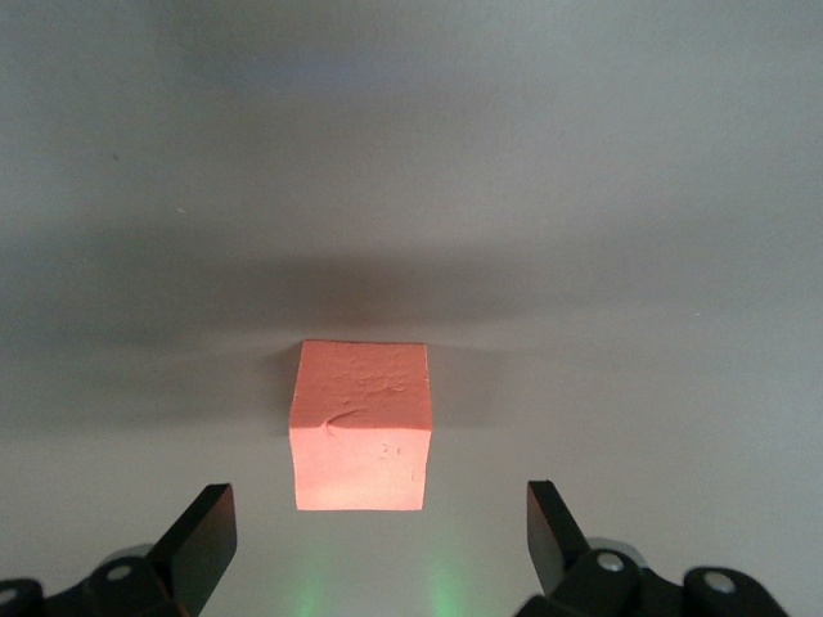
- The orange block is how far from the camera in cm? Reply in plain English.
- 22.6 cm or so.
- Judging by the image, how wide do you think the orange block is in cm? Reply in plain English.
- Looks like 6.1 cm.
